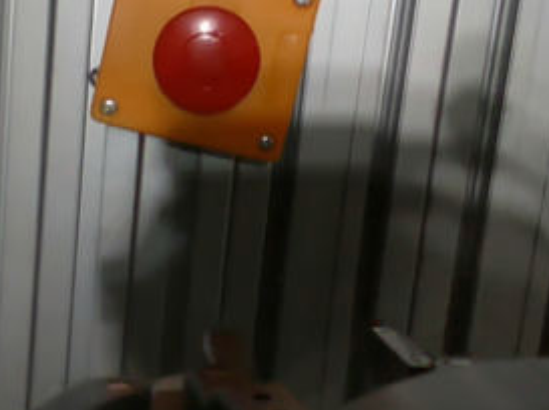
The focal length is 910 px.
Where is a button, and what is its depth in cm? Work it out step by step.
Pixel: (204, 59)
Endpoints: (153, 60), (260, 60)
Span in the image = 260 - 153 = 107 px
Physical span ≈ 3.9 cm
Depth = focal length * physical span / span in the image = 910 * 3.9 / 107 = 33.2 cm
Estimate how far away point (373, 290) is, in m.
0.43
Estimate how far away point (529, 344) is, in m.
0.43
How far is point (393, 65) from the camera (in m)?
0.41
